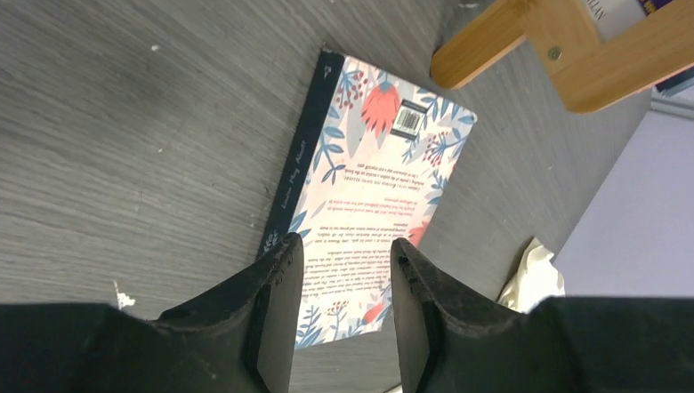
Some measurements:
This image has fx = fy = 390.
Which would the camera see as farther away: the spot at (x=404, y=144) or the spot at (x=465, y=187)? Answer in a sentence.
Looking at the spot at (x=404, y=144) and the spot at (x=465, y=187), the one further back is the spot at (x=465, y=187).
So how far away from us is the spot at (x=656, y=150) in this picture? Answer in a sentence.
Along the camera's viewing axis, the spot at (x=656, y=150) is 0.776 meters out.
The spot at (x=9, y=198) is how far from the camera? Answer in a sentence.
The spot at (x=9, y=198) is at a depth of 0.150 meters.
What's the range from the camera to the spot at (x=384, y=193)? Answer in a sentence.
Looking through the camera, the spot at (x=384, y=193) is about 0.264 meters away.
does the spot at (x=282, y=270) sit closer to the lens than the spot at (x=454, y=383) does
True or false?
false
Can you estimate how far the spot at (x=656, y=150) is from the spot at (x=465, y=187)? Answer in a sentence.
The actual distance between the spot at (x=465, y=187) and the spot at (x=656, y=150) is close to 0.645 meters.
